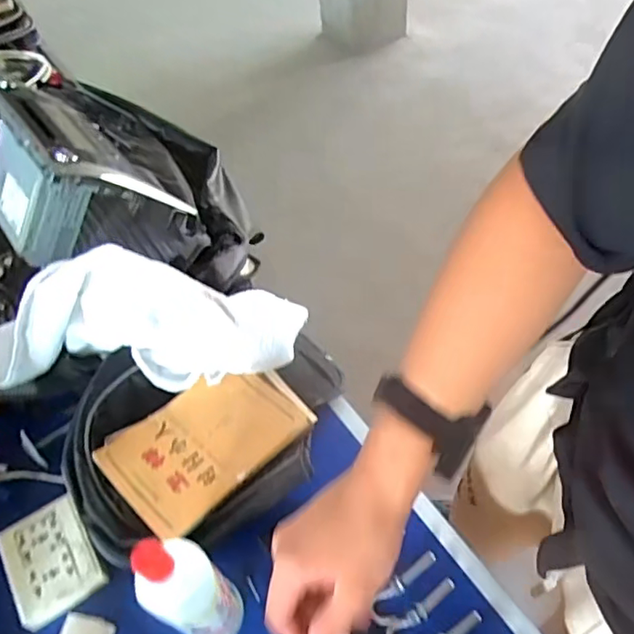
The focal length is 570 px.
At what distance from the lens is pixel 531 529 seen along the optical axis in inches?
28.03

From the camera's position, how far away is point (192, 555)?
0.479 meters

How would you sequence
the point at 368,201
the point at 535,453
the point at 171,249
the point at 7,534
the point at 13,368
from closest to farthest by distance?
the point at 535,453 → the point at 7,534 → the point at 13,368 → the point at 171,249 → the point at 368,201

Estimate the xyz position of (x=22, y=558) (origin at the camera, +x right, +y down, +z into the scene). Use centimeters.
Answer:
(-31.7, 26.1, 61.6)

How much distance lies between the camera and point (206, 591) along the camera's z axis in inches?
18.81

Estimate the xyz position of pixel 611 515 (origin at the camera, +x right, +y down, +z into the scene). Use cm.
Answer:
(18.9, 12.8, 35.4)

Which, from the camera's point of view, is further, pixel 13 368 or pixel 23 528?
pixel 13 368

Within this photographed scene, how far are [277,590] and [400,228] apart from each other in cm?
169.4

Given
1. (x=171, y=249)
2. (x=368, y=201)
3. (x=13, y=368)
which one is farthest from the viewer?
(x=368, y=201)

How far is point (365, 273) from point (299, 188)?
1.185ft

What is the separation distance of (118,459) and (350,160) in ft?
4.961

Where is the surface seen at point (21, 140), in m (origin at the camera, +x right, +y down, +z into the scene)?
(-0.375, -0.224, 0.752)

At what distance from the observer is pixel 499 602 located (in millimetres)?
551

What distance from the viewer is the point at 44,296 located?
68.8 cm

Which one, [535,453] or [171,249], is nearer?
[535,453]

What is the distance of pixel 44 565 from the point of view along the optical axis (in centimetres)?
60.2

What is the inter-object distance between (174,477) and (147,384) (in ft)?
0.419

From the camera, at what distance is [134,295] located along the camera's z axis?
0.686 m

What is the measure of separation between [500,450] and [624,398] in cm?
27.9

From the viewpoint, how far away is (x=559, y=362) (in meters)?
0.568

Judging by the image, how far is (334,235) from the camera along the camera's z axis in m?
1.979

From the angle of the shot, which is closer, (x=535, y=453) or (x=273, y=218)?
(x=535, y=453)

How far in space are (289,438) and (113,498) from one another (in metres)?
0.199
